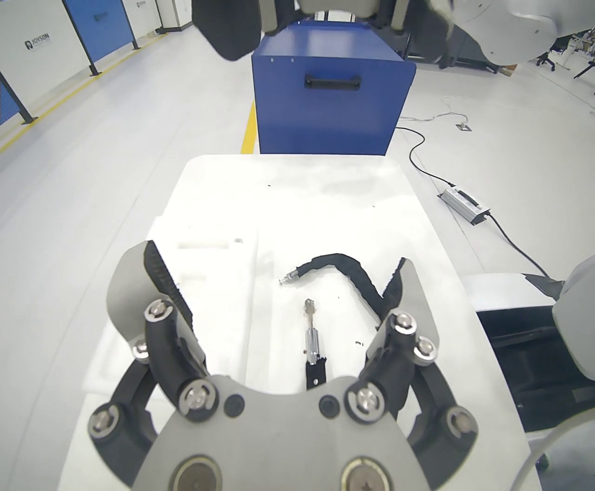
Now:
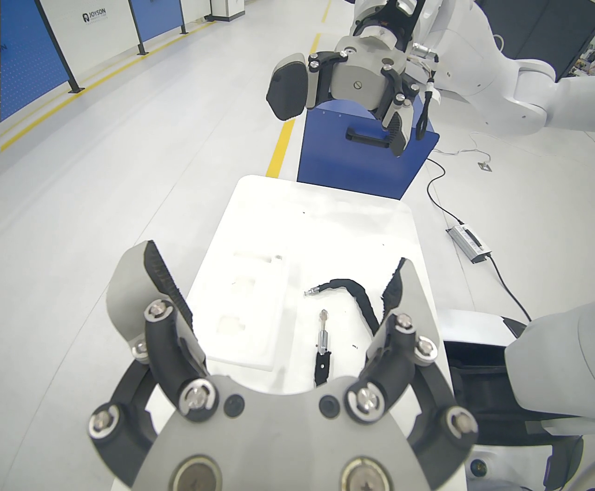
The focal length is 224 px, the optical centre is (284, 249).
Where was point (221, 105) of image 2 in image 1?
[181, 109]
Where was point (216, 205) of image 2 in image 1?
hidden
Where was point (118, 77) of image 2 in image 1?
[72, 101]
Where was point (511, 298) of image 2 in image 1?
[521, 254]
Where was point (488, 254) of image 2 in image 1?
[487, 212]
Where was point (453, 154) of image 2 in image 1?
[429, 119]
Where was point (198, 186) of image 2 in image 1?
[163, 193]
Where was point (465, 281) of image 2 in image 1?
[469, 245]
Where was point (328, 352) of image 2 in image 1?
[322, 359]
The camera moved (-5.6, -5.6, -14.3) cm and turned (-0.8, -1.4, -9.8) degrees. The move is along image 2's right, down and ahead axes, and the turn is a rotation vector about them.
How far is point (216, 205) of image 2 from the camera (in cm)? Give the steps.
In image 1: hidden, so can't triangulate
Depth ≈ 149.0 cm
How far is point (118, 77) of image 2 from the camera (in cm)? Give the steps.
In image 1: (72, 101)
Lens distortion: too large to triangulate
Depth ≈ 257.4 cm
